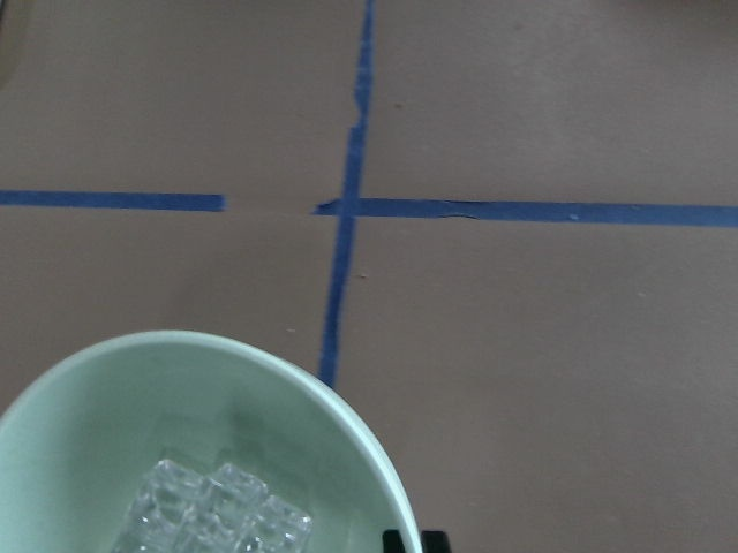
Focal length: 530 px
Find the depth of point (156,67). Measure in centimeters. 32.5
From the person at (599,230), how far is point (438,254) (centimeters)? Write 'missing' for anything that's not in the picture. missing
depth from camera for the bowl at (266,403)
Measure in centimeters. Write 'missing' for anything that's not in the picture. 19.7
